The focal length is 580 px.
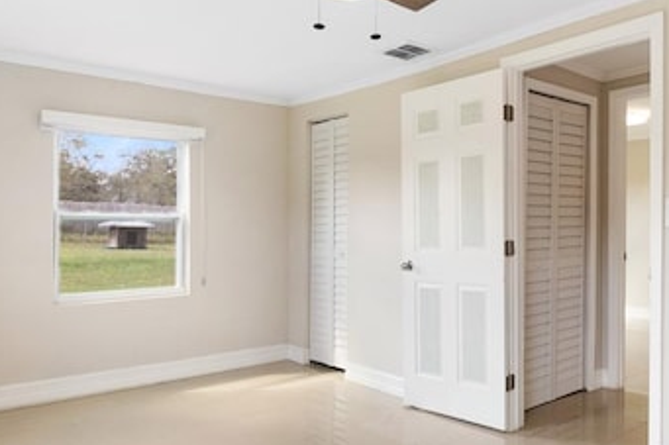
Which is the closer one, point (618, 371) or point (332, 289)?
point (618, 371)

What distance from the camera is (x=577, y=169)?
158 inches

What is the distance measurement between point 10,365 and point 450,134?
11.0 ft

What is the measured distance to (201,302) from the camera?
506 cm

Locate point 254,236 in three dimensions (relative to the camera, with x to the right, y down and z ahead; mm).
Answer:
(-678, 128, 5331)

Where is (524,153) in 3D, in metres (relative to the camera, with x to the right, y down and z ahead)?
(1.19, -0.43, 3.47)

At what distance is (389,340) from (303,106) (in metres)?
2.28

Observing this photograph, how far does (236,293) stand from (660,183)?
12.0ft

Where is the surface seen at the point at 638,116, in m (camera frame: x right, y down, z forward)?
(3.30, -1.16, 5.88)

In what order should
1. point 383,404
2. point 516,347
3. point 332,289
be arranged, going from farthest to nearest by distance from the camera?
point 332,289 → point 383,404 → point 516,347

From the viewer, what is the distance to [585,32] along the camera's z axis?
2.99 metres

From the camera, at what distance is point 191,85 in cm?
496

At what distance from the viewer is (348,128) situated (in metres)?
4.86

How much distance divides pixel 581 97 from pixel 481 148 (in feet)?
3.73

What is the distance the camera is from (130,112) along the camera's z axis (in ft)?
15.6

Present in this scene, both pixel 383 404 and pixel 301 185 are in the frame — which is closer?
pixel 383 404

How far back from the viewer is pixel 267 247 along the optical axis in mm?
5412

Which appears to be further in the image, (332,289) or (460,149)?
(332,289)

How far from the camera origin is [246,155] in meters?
5.29

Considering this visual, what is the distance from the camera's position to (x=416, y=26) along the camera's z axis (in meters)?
3.40

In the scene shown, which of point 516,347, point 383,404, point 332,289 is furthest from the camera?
point 332,289

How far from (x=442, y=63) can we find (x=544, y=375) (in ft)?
7.42

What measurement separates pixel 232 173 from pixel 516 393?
306cm
